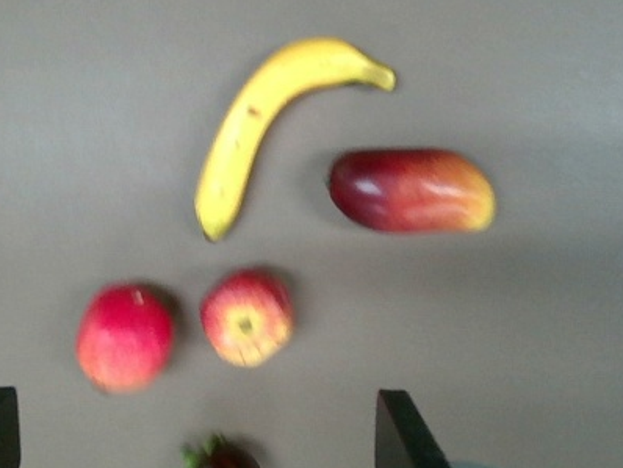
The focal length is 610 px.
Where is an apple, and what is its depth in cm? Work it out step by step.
Location: (248, 318)
Edges: (212, 345), (285, 290)
Size in the image = √((285 - 212)² + (345 - 290)²) = 91 px
Physical size ≈ 6.7 cm
Distance = focal length × physical size / size in the image = 610 × 6.7 / 91 = 44.9 cm
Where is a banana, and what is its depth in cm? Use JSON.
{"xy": [265, 118], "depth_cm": 45.6}
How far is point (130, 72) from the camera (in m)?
0.502
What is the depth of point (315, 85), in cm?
45.8
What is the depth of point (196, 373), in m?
0.517
